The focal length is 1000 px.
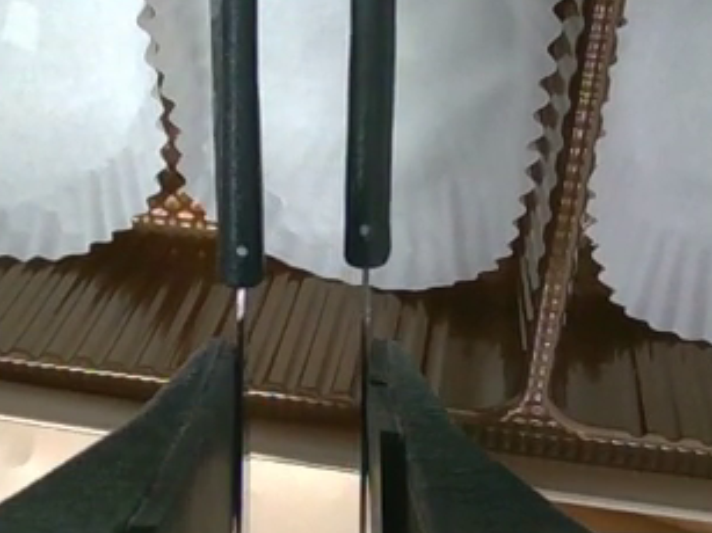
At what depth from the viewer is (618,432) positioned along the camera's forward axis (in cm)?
17.2

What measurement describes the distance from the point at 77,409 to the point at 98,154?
2.06 inches

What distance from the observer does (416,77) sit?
18.8 cm

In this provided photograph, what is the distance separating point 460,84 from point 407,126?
0.048ft

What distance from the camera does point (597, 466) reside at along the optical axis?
17.4 cm

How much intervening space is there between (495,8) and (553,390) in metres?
0.067

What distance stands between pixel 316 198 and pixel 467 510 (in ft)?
0.402

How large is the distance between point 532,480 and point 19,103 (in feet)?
0.409

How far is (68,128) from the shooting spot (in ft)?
0.662

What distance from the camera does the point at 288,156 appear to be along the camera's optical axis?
0.651 feet

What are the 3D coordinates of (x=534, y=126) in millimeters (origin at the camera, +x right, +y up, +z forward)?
(30, 23, 166)

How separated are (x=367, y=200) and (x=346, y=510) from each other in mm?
130

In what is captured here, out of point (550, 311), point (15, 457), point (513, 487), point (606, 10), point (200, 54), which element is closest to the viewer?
point (513, 487)

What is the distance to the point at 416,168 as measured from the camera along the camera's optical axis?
19.6 centimetres

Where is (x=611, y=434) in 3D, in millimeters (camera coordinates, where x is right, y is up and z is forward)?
(44, -29, 172)

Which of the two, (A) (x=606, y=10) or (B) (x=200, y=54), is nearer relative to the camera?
(A) (x=606, y=10)

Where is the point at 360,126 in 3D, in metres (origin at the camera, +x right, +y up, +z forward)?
(0.001, 0.020, 0.138)

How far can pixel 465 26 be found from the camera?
179 millimetres

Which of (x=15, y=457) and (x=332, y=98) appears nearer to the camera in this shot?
(x=332, y=98)

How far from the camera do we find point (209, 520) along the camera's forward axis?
0.374 ft

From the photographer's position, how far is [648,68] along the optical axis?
0.182 metres

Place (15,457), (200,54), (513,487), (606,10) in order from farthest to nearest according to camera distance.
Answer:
(15,457) → (200,54) → (606,10) → (513,487)

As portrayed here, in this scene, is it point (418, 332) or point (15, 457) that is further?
point (15, 457)
